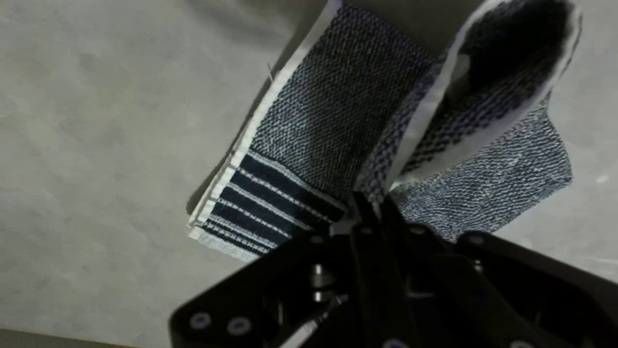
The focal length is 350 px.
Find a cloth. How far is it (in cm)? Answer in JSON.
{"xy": [447, 153], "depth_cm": 15.8}
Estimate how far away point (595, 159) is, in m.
0.281
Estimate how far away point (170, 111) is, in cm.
28.8
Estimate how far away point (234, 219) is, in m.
0.325
